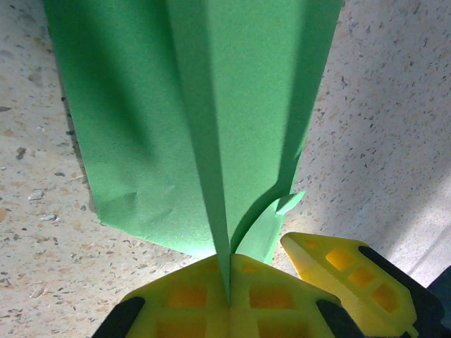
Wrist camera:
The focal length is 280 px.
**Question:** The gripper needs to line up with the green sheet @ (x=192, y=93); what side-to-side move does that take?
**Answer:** Left by 0.013 metres.

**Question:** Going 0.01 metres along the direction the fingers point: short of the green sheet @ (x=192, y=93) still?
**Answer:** Yes.

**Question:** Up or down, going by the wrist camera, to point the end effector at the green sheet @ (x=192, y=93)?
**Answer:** Up.

